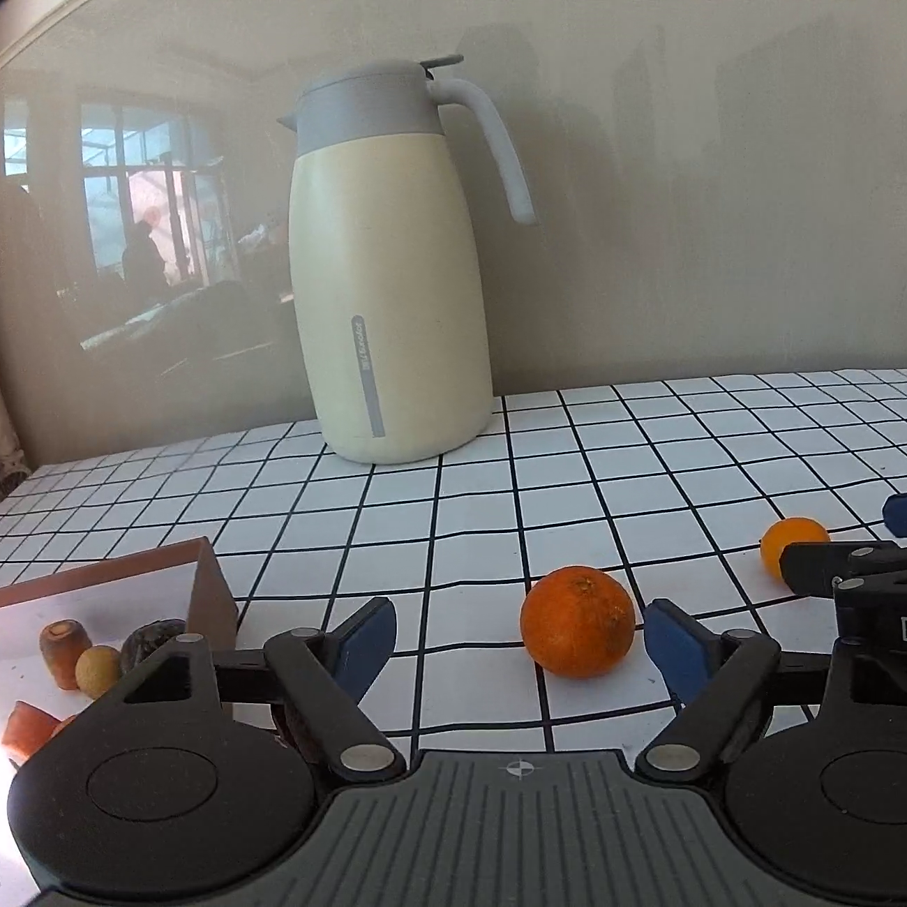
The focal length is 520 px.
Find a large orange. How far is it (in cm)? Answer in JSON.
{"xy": [578, 621], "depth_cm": 16.9}
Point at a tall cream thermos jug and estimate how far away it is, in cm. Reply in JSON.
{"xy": [389, 279], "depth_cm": 28.5}
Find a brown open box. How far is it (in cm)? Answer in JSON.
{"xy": [208, 586], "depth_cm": 18.7}
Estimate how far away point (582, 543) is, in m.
0.255
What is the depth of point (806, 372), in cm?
46.7
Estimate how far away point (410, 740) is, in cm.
16.3
